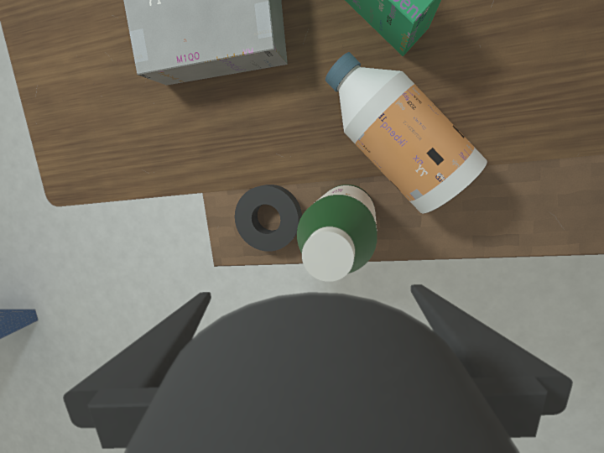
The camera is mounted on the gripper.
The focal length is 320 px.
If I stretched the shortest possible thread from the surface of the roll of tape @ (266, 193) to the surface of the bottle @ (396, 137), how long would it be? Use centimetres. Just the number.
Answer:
8
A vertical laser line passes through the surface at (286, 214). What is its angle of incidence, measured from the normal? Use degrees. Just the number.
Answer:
0
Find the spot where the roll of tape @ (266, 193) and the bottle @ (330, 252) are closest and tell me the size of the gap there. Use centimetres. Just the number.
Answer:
2
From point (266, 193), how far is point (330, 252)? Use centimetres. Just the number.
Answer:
16
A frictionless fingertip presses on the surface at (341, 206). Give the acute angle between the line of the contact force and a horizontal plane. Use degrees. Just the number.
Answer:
27
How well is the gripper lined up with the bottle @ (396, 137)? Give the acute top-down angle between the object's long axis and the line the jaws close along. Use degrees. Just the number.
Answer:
48
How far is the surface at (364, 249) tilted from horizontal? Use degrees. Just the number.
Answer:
63
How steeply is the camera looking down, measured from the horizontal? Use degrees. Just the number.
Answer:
73
